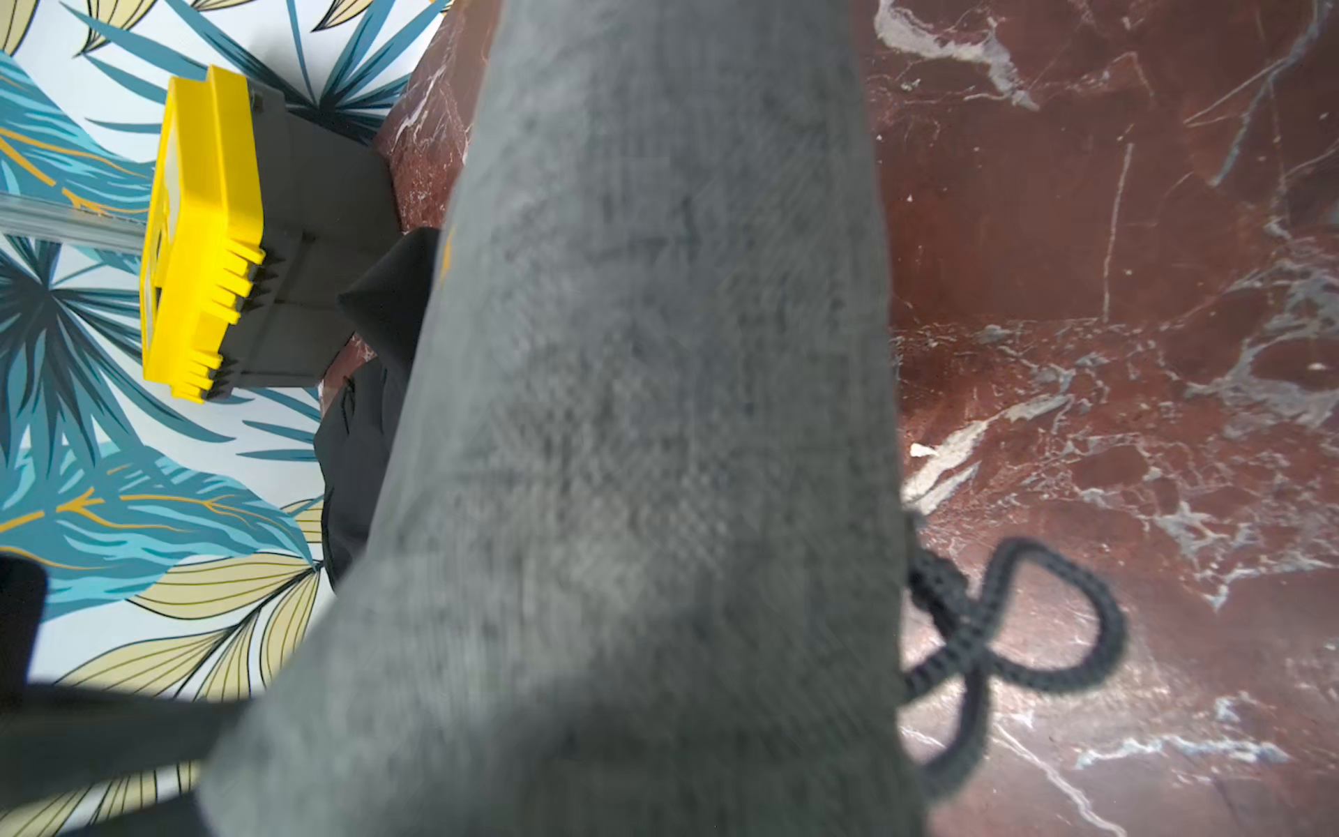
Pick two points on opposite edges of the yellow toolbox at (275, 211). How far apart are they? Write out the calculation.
True span ≈ 33.4 cm
Endpoints: (249, 387), (290, 114)
Span in pixels = √((290 − 249)² + (387 − 114)²) = 276 px
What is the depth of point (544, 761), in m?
0.054
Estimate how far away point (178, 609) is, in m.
0.591
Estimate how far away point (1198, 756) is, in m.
0.164
